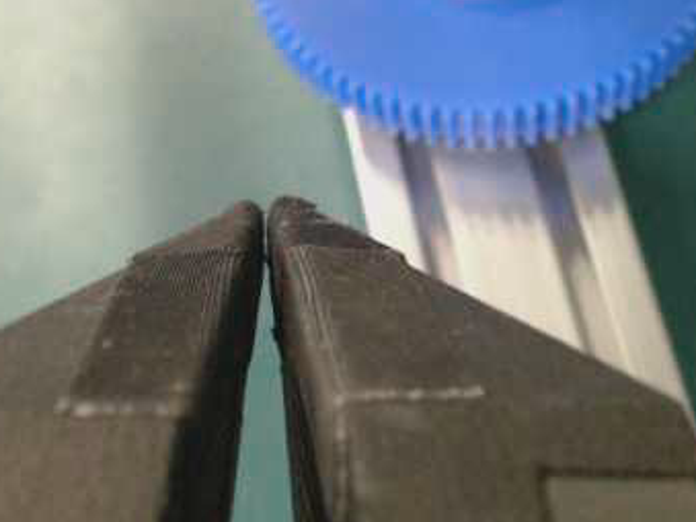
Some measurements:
Input: Which is the more distant of the point at (148,305) and the point at (619,227)?
(A) the point at (619,227)
(B) the point at (148,305)
Output: A
Input: Give the 3D distance separating the point at (148,305) and the point at (70,54).
(A) 585 millimeters
(B) 288 millimeters
(C) 1189 millimeters
Output: B
Input: Say the depth of the point at (269,446).
(A) 326 millimeters
(B) 1091 millimeters
(C) 596 millimeters
Output: A
Input: What's the 3D distance the point at (452,188) to the point at (33,403)?
(A) 246 millimeters
(B) 75 millimeters
(C) 41 millimeters
(D) 136 millimeters
Output: A
Input: Nearer to camera: the point at (450,233), or the point at (33,403)?
(A) the point at (450,233)
(B) the point at (33,403)
Output: B
Input: whats closer to the camera the point at (70,54) or the point at (452,188)
(A) the point at (70,54)
(B) the point at (452,188)
Output: B
